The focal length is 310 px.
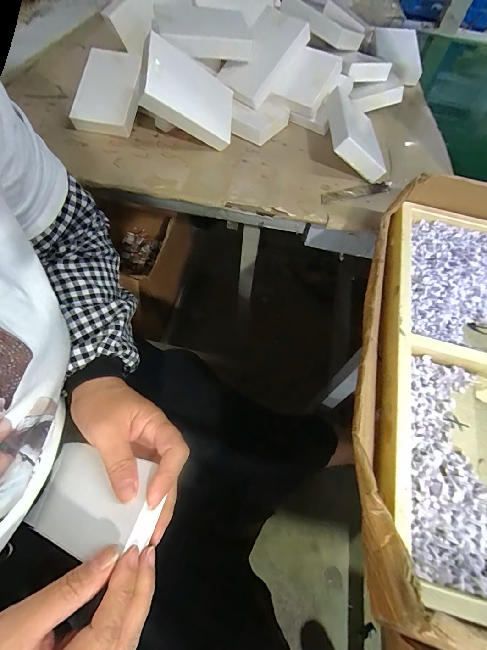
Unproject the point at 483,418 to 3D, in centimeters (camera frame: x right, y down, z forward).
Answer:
(18.3, 7.1, 23.4)

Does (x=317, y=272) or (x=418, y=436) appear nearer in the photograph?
(x=418, y=436)

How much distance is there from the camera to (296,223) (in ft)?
1.169

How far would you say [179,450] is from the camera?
231 millimetres

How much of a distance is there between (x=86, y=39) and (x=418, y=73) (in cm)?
55.7

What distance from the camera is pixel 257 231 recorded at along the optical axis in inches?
18.78

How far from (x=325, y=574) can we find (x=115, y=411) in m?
0.834

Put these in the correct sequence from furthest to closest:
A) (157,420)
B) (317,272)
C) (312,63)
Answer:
(317,272)
(312,63)
(157,420)

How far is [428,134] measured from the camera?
43.7 centimetres

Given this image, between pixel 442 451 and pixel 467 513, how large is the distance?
0.122ft

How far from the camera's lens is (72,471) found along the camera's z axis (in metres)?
0.262

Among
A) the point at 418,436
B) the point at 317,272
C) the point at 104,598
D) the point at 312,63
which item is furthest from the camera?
the point at 317,272

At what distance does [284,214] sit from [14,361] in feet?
0.941

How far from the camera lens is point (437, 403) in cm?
23.1

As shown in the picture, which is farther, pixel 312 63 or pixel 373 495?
pixel 312 63

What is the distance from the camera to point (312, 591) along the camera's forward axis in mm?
762

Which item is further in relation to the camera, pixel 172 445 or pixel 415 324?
pixel 415 324

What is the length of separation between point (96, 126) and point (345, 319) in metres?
1.092

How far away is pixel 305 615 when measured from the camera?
0.747 metres

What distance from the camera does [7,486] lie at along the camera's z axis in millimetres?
209

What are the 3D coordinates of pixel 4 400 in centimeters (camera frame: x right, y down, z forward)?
(-13.7, 4.3, 17.6)

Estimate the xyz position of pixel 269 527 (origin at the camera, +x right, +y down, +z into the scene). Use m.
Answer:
(0.071, 0.552, 0.838)

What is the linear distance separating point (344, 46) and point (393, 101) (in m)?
0.124
